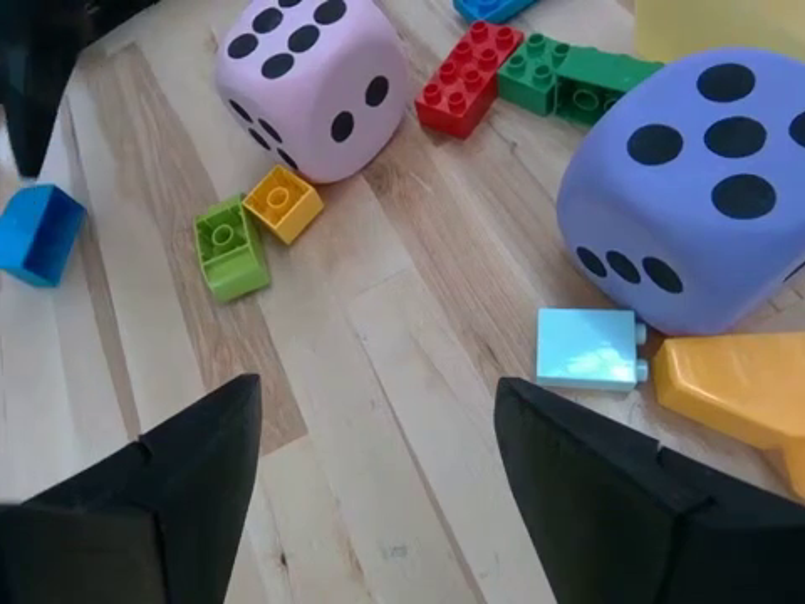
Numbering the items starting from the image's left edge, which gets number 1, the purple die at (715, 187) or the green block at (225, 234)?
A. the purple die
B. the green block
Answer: B. the green block
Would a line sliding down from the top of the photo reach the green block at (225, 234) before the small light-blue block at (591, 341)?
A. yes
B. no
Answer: A. yes
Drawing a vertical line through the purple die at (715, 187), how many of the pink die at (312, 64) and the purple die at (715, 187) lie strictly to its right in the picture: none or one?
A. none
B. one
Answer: A. none
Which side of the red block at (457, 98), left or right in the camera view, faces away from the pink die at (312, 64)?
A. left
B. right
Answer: B. right
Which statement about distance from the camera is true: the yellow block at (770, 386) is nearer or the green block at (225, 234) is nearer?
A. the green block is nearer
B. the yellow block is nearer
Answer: B. the yellow block is nearer
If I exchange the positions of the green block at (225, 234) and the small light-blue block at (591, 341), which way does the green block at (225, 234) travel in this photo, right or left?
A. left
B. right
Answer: B. right
